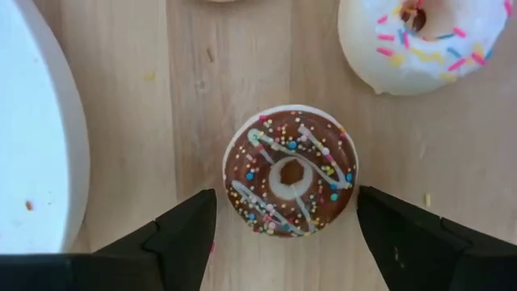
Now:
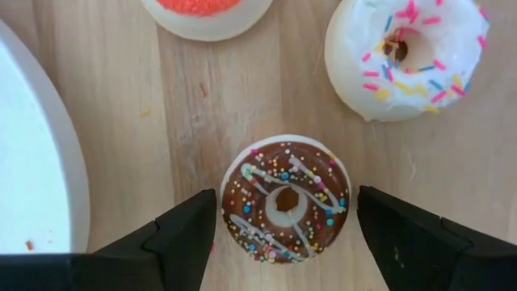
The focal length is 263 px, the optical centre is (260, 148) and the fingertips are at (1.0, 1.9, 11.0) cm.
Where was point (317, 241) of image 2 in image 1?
[319, 216]
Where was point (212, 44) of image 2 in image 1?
[222, 7]
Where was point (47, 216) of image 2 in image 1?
[47, 177]
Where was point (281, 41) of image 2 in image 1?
[293, 7]
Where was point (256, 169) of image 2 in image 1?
[264, 136]
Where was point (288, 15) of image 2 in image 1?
out of view
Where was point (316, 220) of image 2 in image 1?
[320, 194]
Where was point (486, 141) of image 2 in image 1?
[501, 122]
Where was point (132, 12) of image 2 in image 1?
out of view
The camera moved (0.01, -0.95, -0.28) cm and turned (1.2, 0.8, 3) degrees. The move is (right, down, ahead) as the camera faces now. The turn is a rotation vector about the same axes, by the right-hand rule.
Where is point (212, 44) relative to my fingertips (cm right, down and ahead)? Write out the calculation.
In image 1: (222, 7)
Lens distortion: small
With the camera's turn undone = (222, 7) rotated by (-1.2, -0.8, -3) degrees = (212, 16)
Parallax in y = 16 - 44 = -28 px
Pixels from centre = 16 - 148 = -132 px
Depth = (focal length * move down - pixels from centre * move ahead) / parallax = (263 * (-0.95) - (-132) * (-0.28)) / (-28) = (-249.85 - 36.96) / (-28) = -286.81 / (-28) = 10.2 cm
Right of the camera = (x - centre x) * depth / focal length = (212 - 260) * 10.2 / 263 = -1.9 cm
Down from the camera = (y - centre y) * depth / focal length = (44 - 148) * 10.2 / 263 = -4.0 cm
Offset = (right, down, depth) - fingertips = (-1.9, -4.0, 10.2) - (1.0, 1.9, 11.0) = (-2.9, -5.9, -0.8) cm
Between the fingers? no
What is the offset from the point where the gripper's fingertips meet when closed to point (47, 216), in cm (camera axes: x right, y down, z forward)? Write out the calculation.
In image 1: (47, 177)
Lens distortion: small
With the camera's turn undone = (47, 177) rotated by (-1.2, -0.8, -3) degrees = (42, 194)
Parallax in y = 194 - 216 = -22 px
Pixels from centre = 194 - 148 = 46 px
Depth = (focal length * move down - pixels from centre * move ahead) / parallax = (263 * (-0.95) - 46 * (-0.28)) / (-22) = (-249.85 - (-12.88)) / (-22) = -236.97 / (-22) = 10.8 cm
Right of the camera ≈ -8.9 cm
Down from the camera ≈ 2.8 cm
Offset = (right, down, depth) - fingertips = (-8.9, 2.8, 10.8) - (1.0, 1.9, 11.0) = (-9.9, 0.9, -0.2) cm
Between the fingers? no
